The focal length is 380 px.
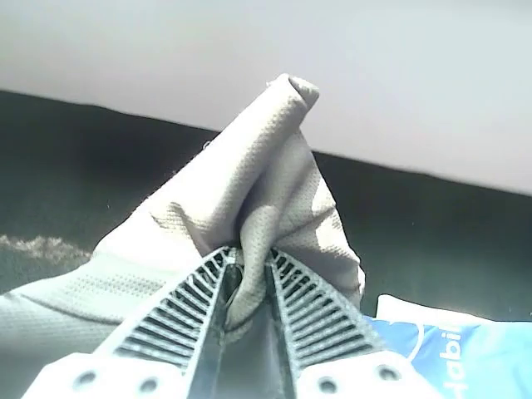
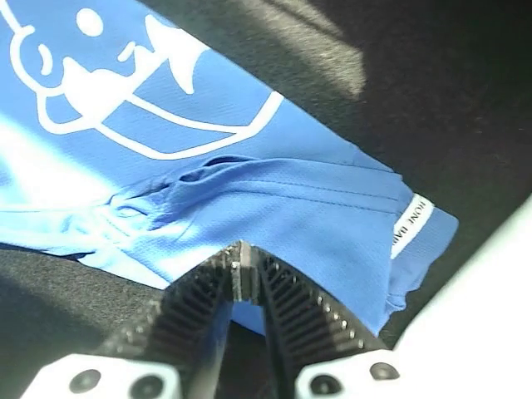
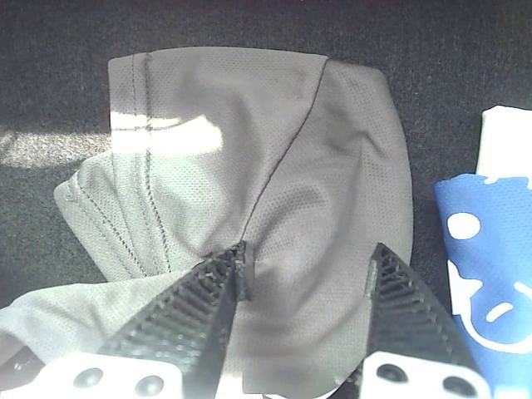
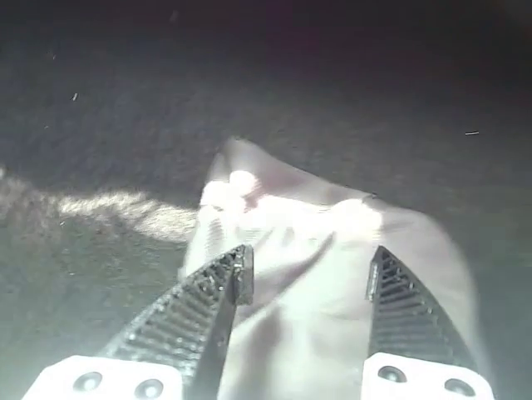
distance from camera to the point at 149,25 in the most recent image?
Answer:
223 mm.
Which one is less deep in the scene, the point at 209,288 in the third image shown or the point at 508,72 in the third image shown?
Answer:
The point at 209,288 in the third image shown.
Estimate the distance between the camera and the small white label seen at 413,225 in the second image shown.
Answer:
187 mm.
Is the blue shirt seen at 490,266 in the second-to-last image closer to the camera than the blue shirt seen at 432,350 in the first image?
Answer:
Yes.
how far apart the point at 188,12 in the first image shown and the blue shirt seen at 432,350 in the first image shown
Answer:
388 mm.
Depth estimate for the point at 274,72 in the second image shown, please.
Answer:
191 mm.
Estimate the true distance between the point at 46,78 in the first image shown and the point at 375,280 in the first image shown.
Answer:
484 mm.
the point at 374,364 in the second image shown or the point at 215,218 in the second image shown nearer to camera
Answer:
The point at 374,364 in the second image shown.
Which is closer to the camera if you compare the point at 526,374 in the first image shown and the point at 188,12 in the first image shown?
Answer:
The point at 526,374 in the first image shown.
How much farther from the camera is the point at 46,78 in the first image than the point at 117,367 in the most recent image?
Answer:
429 mm.
